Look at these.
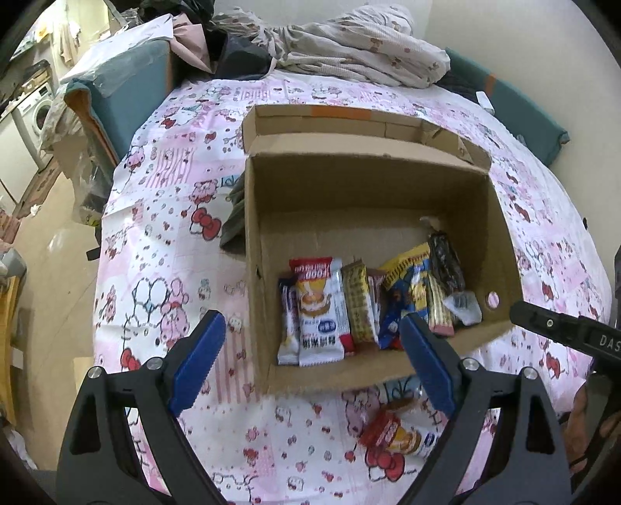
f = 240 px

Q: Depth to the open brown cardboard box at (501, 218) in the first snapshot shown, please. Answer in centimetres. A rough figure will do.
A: 22 cm.
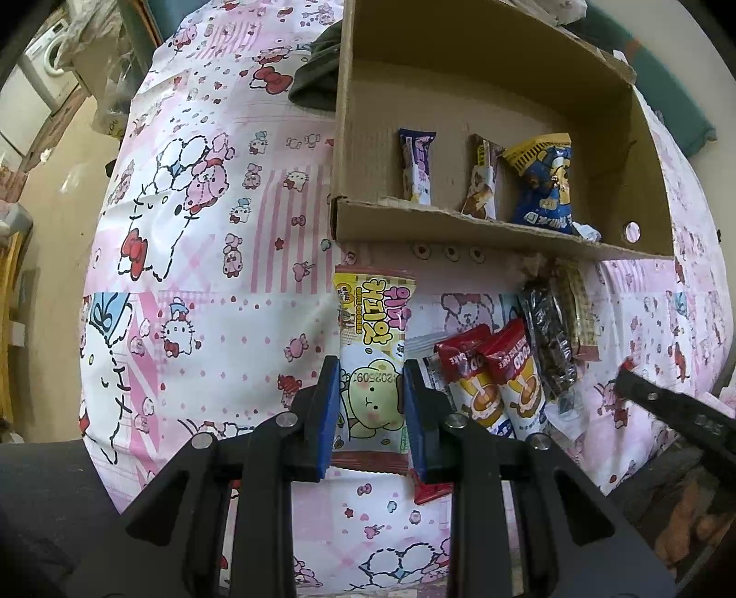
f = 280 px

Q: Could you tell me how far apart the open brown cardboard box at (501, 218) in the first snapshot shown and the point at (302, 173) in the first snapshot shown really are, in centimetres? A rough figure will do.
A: 24 cm.
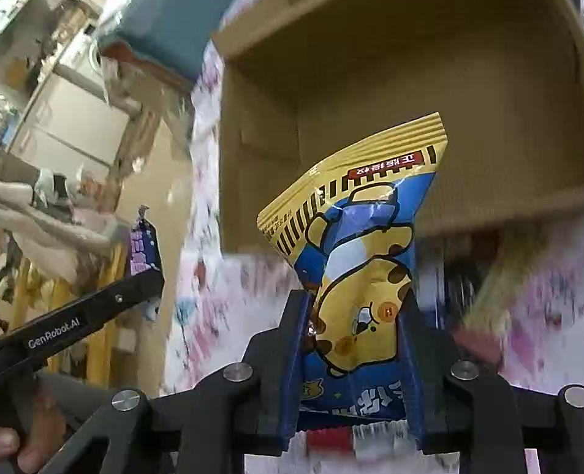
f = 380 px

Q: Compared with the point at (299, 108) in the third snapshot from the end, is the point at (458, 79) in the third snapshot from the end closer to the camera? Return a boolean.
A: False
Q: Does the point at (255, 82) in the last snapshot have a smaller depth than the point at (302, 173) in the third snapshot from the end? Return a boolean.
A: False
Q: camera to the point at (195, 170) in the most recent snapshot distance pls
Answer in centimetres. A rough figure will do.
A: 59 cm.
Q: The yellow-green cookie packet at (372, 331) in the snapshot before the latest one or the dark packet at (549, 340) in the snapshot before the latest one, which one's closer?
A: The yellow-green cookie packet.
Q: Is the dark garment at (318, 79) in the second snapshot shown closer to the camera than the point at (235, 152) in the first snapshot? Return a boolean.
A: True
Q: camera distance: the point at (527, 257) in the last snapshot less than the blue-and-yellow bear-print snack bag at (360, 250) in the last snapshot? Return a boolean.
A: False
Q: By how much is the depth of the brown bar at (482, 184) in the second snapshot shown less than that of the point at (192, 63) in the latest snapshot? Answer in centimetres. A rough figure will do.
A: 45 cm.
